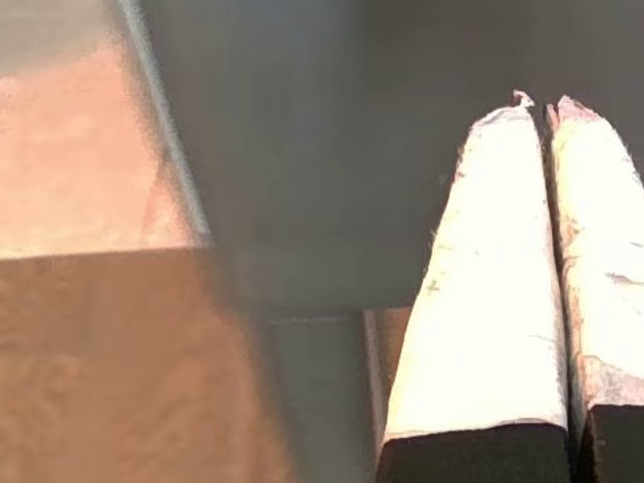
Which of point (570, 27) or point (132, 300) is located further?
point (132, 300)

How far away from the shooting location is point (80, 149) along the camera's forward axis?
3.888 ft

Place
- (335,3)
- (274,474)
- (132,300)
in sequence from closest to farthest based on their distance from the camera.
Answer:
(335,3), (274,474), (132,300)

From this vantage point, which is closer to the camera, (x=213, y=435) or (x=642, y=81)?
(x=642, y=81)

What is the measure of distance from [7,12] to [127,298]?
0.63 metres

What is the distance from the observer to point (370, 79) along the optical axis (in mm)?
225

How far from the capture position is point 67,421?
92.7cm

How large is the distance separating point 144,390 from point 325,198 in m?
0.72

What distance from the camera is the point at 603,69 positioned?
219mm

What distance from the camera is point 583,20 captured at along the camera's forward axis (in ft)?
0.68

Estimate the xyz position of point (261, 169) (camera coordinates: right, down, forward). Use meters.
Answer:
(-0.016, -0.021, 0.254)

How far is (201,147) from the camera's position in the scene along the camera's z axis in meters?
0.25

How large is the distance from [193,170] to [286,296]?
65mm

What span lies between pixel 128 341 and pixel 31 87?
486 millimetres

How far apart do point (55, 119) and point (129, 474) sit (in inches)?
21.63

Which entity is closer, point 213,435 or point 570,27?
point 570,27

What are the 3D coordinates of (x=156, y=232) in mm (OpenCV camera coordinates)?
(-191, -13, 1077)

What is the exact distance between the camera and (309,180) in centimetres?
25.7

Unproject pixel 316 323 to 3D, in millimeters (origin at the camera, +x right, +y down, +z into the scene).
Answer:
(-1, 29, 318)

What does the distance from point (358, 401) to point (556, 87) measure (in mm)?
183

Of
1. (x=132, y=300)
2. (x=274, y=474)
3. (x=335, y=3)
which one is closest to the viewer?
(x=335, y=3)

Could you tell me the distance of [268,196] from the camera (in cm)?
26.3

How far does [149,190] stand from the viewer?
112.5cm
